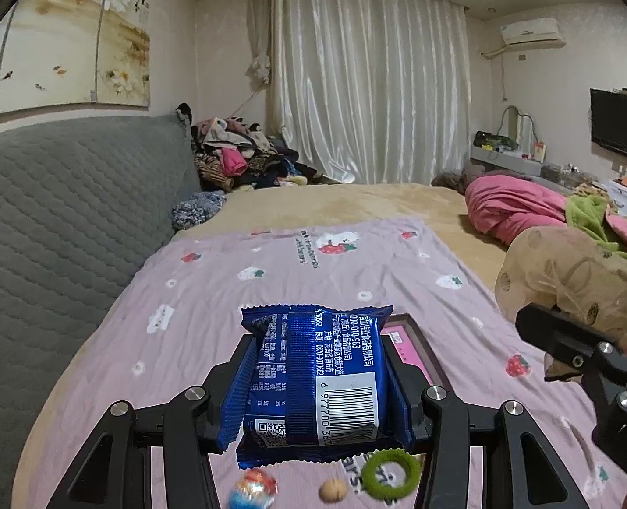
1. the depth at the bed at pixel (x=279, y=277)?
about 70.0 centimeters
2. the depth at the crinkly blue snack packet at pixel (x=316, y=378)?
about 9.1 centimeters
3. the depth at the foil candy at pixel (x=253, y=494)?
about 21.4 centimeters
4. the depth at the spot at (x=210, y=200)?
about 134.2 centimeters
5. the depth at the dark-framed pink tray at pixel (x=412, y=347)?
about 46.8 centimeters
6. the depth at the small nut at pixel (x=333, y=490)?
about 23.4 centimeters
